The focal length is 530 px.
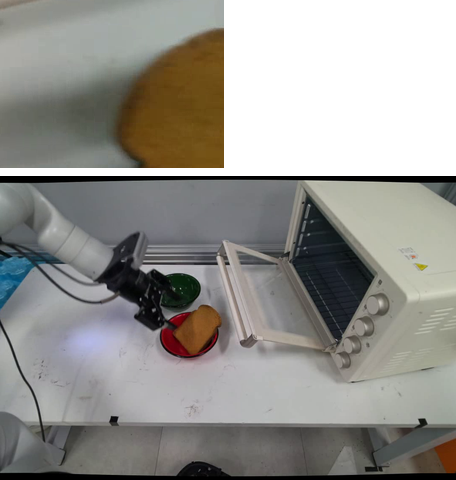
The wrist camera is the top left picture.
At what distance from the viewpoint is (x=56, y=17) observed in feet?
1.267

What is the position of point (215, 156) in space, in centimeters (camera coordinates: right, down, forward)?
(5.2, 3.6, 25.9)

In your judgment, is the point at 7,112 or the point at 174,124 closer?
the point at 174,124

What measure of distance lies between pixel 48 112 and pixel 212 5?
0.135m

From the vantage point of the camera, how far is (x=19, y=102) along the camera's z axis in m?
0.372

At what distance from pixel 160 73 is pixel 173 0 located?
0.119 metres

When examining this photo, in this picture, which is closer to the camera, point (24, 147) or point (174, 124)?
point (174, 124)

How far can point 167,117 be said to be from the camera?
10.38 inches

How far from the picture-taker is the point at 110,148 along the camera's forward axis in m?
0.352

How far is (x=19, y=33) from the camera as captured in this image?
38.8cm

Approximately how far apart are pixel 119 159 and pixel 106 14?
104 millimetres

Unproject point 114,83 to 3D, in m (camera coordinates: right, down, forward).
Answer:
(0.002, -0.001, 0.364)

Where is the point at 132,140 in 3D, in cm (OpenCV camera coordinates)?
(1.0, 2.8, 26.4)

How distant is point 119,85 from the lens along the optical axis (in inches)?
14.28

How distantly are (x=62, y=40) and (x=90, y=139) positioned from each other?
0.245 feet

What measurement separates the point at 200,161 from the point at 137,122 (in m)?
0.038

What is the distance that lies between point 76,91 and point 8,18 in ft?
0.246

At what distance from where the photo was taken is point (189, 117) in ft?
0.862

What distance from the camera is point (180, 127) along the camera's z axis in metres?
0.262

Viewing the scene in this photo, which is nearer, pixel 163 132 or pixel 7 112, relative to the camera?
pixel 163 132

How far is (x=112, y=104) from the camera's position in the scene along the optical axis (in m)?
0.360
